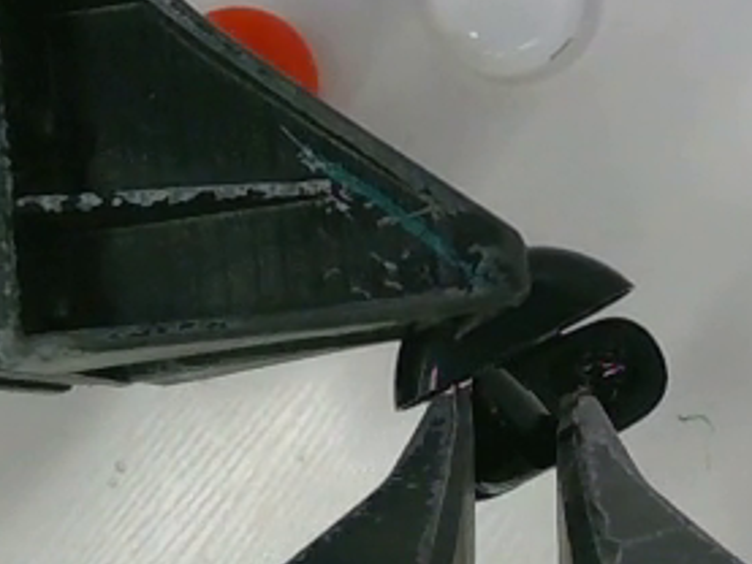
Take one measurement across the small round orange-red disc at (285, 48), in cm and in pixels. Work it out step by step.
Actual size ≈ 3.4 cm
Edges: (228, 8), (319, 72)
Size in pixels = √((319 - 228)² + (72 - 8)²) = 111 px
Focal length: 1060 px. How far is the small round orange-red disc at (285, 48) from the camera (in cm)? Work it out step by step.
Depth = focal length × actual size / size in pixels = 1060 × 3.4 / 111 = 32.5 cm
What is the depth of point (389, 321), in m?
0.171
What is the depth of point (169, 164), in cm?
17.1
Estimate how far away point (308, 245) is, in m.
0.171
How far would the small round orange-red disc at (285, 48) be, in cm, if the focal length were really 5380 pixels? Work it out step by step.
Depth = focal length × actual size / size in pixels = 5380 × 3.4 / 111 = 164.8 cm
